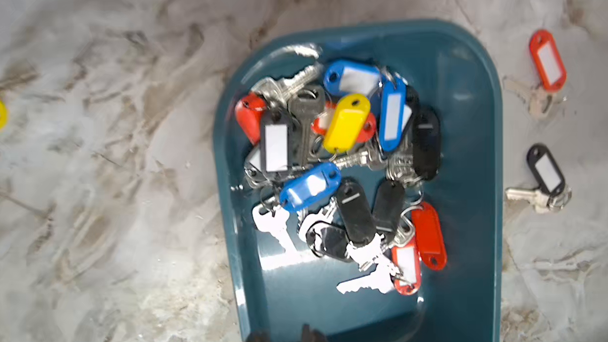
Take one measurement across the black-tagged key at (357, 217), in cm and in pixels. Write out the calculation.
Actual size ≈ 5.1 cm
Opposite edges: (344, 178), (366, 244)
Size in pixels = √((366 - 344)² + (244 - 178)²) = 70 px
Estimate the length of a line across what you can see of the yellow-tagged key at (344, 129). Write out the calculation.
Actual size ≈ 4.2 cm
Opposite edges: (336, 153), (358, 93)
Size in pixels = √((358 - 336)² + (153 - 93)²) = 64 px
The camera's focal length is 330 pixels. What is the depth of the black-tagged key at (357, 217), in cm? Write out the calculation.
Depth = focal length · actual size / size in pixels = 330 · 5.1 / 70 = 24.0 cm
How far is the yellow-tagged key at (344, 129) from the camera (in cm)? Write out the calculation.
Depth = focal length · actual size / size in pixels = 330 · 4.2 / 64 = 21.7 cm
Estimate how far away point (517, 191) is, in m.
0.286
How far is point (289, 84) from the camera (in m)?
0.222
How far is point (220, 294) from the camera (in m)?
0.245
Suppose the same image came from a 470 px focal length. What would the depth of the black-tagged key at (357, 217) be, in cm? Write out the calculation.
Depth = focal length · actual size / size in pixels = 470 · 5.1 / 70 = 34.2 cm
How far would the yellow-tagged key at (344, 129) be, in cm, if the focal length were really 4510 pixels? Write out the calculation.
Depth = focal length · actual size / size in pixels = 4510 · 4.2 / 64 = 296.0 cm
